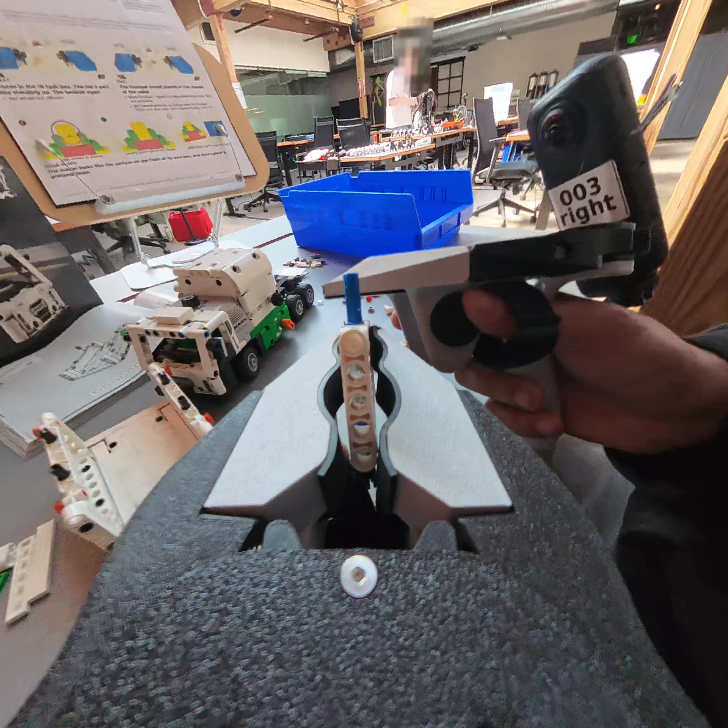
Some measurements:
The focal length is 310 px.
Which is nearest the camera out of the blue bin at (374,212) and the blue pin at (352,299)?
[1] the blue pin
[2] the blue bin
[1]
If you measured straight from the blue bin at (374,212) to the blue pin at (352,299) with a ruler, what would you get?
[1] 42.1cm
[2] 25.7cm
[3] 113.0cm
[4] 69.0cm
[1]
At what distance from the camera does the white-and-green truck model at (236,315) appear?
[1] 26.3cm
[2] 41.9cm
[1]
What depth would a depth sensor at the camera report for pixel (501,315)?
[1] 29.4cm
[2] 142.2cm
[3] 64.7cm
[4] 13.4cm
[4]
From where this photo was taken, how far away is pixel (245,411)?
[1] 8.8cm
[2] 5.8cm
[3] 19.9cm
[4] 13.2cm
[1]
